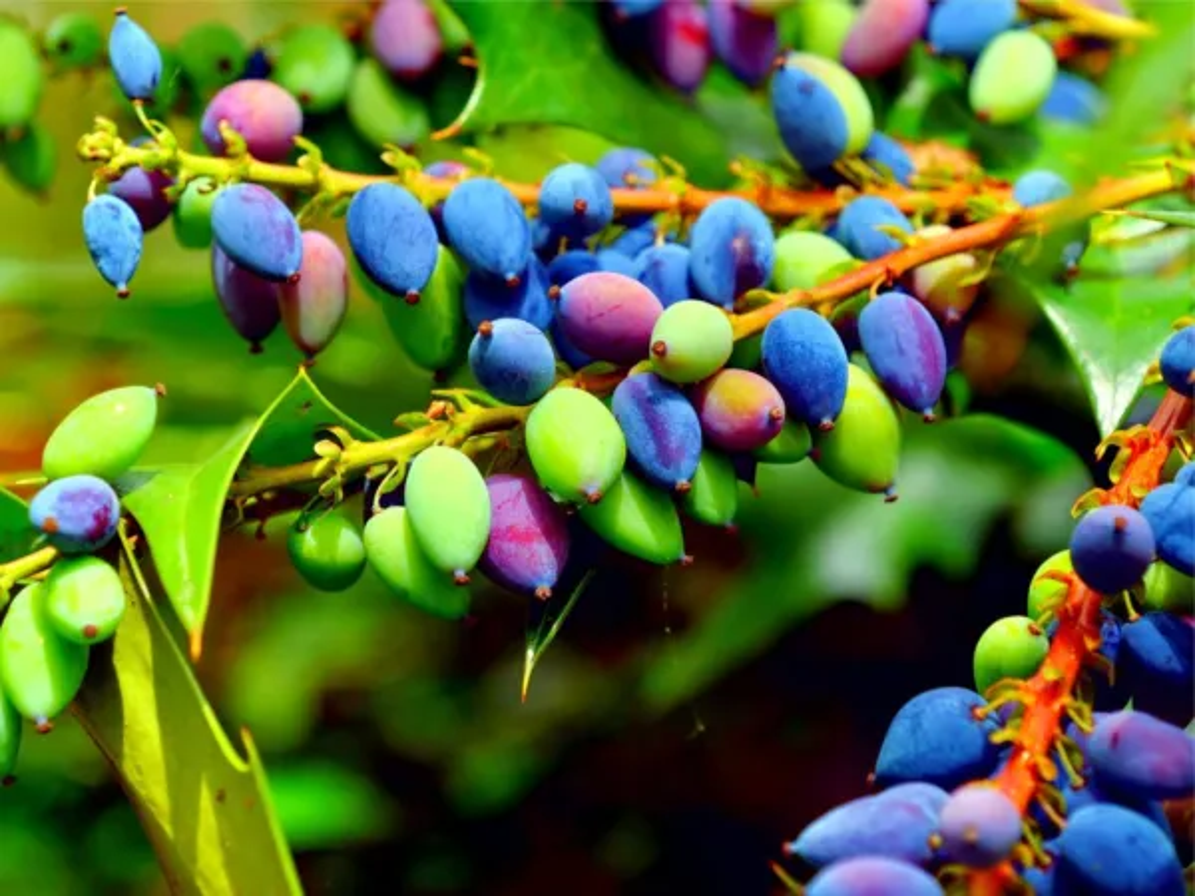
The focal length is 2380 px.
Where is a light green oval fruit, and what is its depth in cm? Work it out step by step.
Position in the image: (449, 508)
Edge pixels: (435, 447), (463, 582)
Apparent size = √((463 − 435)² + (582 − 447)²) = 138 px
True size ≈ 1.2 cm
Distance from the camera = focal length × true size ÷ apparent size = 2380 × 1.2 ÷ 138 = 20.7 cm
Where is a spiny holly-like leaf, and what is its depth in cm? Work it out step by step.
Position in the image: (206, 488)
Edge pixels: (158, 574), (313, 385)
Apparent size = √((313 − 158)² + (574 − 385)²) = 244 px
True size ≈ 2.2 cm
Distance from the camera = focal length × true size ÷ apparent size = 2380 × 2.2 ÷ 244 = 21.5 cm
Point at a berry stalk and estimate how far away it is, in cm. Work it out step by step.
Position in the image: (524, 192)
Edge pixels: (78, 152), (1002, 192)
Apparent size = √((1002 − 78)² + (192 − 152)²) = 925 px
True size ≈ 9.1 cm
Distance from the camera = focal length × true size ÷ apparent size = 2380 × 9.1 ÷ 925 = 23.4 cm
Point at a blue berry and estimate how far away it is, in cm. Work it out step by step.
Position in the image: (939, 741)
Edge pixels: (877, 763), (994, 721)
Apparent size = √((994 − 877)² + (763 − 721)²) = 124 px
True size ≈ 1.0 cm
Distance from the camera = focal length × true size ÷ apparent size = 2380 × 1.0 ÷ 124 = 19.2 cm
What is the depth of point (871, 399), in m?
0.23
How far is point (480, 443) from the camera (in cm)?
22.1
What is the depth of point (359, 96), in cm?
27.0
